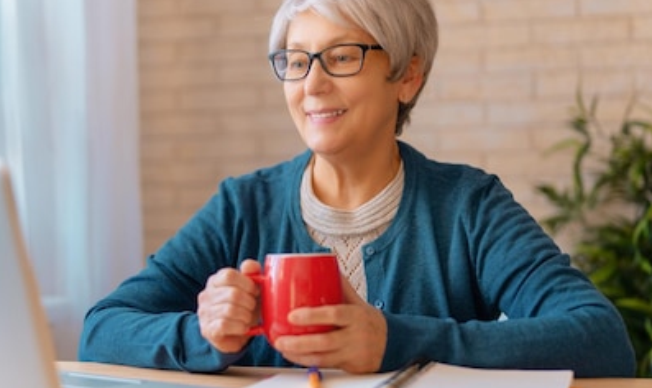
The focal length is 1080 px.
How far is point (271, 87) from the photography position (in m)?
3.70

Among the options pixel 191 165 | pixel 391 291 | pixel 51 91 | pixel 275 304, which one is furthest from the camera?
pixel 191 165

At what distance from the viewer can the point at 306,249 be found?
1.83 metres

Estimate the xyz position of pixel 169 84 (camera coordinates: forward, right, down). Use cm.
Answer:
(380, -55, -39)

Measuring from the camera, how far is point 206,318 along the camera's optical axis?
1398mm

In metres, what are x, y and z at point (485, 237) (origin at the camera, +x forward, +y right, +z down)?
(1.76, 0.26, 0.07)

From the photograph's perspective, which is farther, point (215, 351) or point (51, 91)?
point (51, 91)

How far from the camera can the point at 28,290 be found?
94 cm

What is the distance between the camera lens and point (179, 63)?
3788 millimetres

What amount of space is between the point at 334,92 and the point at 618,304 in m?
1.65

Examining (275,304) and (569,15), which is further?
(569,15)

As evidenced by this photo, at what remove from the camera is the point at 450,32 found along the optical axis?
3.54 m

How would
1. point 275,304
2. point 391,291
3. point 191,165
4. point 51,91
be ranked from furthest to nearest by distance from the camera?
point 191,165, point 51,91, point 391,291, point 275,304

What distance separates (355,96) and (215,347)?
0.59 m

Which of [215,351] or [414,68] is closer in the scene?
[215,351]

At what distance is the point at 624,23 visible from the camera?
3425 millimetres

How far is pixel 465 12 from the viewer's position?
353 cm

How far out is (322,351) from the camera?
1286 millimetres

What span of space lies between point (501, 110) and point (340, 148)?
5.82 ft

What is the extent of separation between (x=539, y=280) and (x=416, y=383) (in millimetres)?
469

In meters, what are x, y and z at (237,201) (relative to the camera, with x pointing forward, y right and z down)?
(1.89, -0.16, 0.01)

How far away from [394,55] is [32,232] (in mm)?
1489

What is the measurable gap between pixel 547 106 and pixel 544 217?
0.36 m
